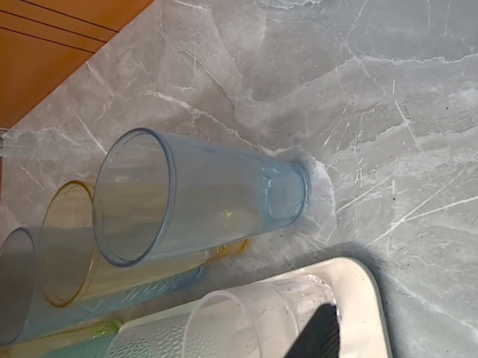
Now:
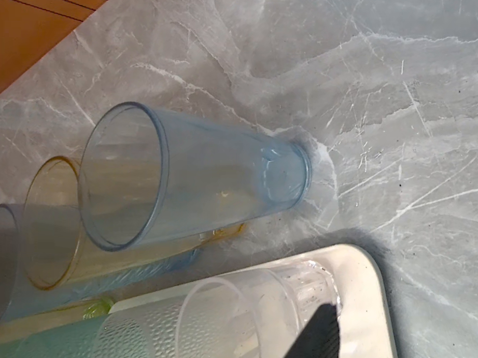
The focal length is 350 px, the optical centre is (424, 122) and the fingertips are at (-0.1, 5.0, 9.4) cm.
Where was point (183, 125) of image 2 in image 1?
[189, 148]
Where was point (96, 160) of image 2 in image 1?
[108, 183]
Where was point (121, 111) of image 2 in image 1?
[132, 136]
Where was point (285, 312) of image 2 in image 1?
[286, 324]
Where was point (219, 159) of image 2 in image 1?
[222, 178]
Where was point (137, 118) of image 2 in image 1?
[147, 143]
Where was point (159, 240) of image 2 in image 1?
[167, 256]
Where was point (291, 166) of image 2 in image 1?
[291, 184]
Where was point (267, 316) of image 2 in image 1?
[269, 329]
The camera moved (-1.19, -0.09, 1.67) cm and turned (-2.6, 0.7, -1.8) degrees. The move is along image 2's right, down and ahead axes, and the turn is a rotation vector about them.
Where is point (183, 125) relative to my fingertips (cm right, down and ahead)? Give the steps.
In image 1: (189, 148)
Lens distortion: small
With the camera's turn undone = (189, 148) rotated by (2.6, -0.7, 1.8) degrees = (183, 125)
Parallax in x = 183 - 183 = 0 px, too small to triangulate
Depth by eye ≈ 21.8 cm
Right of the camera = (x - centre x) * depth / focal length = (183 - 424) * 21.8 / 350 = -15.0 cm
Down from the camera = (y - centre y) * depth / focal length = (125 - 122) * 21.8 / 350 = 0.2 cm
From the fingertips = (right, down, depth) - fingertips = (-15.0, 0.2, 21.8) - (-0.1, 5.0, 9.4) = (-14.9, -4.8, 12.4) cm
Between the fingers? no
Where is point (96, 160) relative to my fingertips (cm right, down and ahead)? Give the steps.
In image 1: (108, 183)
Lens distortion: small
With the camera's turn undone = (108, 183) rotated by (2.6, -0.7, 1.8) degrees = (101, 157)
Parallax in x = 101 - 96 = 5 px, too small to triangulate
Depth by eye ≈ 22.7 cm
Right of the camera ≈ -21.3 cm
Down from the camera ≈ 2.3 cm
From the fingertips = (right, down, depth) - fingertips = (-21.3, 2.3, 22.7) - (-0.1, 5.0, 9.4) = (-21.2, -2.7, 13.3) cm
Between the fingers? no
